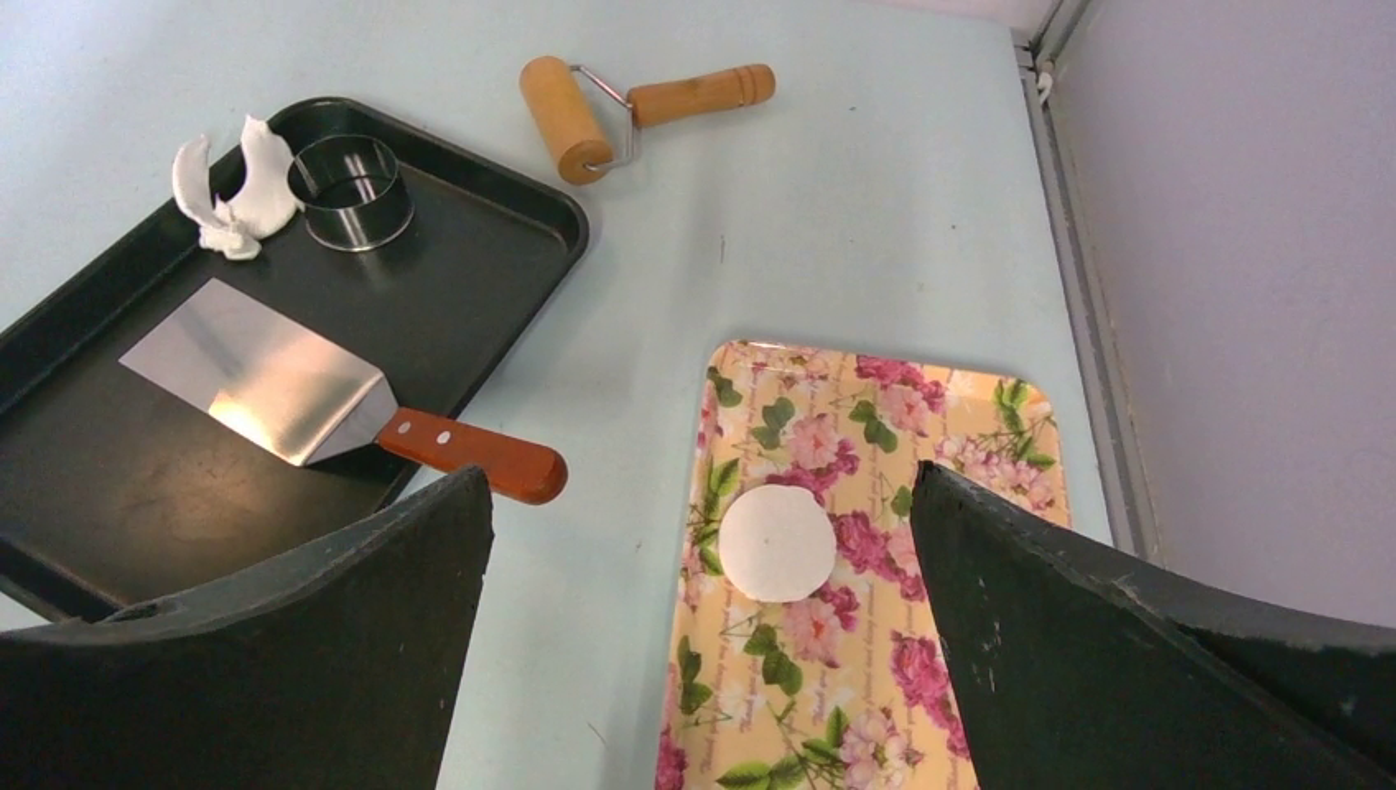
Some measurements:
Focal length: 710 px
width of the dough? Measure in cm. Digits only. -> 6.4
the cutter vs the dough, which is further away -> cutter
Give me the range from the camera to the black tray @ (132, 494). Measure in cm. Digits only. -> 37.4
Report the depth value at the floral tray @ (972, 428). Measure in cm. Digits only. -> 43.5
